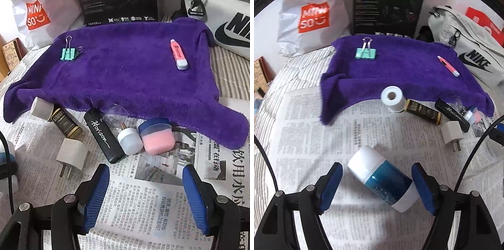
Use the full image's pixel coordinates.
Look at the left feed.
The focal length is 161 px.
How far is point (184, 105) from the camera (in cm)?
16.3
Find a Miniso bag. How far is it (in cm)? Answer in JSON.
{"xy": [38, 14], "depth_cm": 26.1}
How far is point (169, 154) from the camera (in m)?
0.17
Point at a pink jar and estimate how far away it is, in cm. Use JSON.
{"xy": [158, 138], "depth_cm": 16.6}
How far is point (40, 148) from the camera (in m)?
0.20
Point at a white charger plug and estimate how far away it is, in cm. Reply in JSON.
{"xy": [72, 155], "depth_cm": 15.8}
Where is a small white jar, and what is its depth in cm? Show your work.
Location: (129, 142)
Endpoints: (123, 129), (136, 153)
Span in the image = sqrt((136 - 123)^2 + (153 - 129)^2) = 27 px
Real span ≈ 2.9 cm
Distance from the camera = focal length * real span / span in the image = 161 * 2.9 / 27 = 17.3 cm
